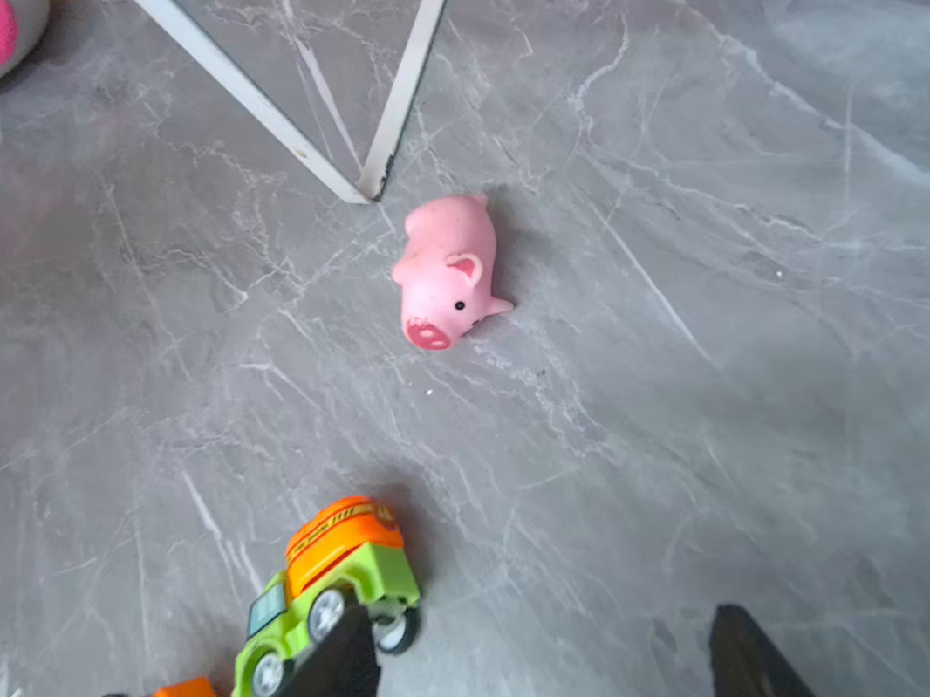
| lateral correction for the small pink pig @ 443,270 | left |
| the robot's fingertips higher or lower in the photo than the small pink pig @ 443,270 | lower |
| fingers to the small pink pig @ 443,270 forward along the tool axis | 10 cm |
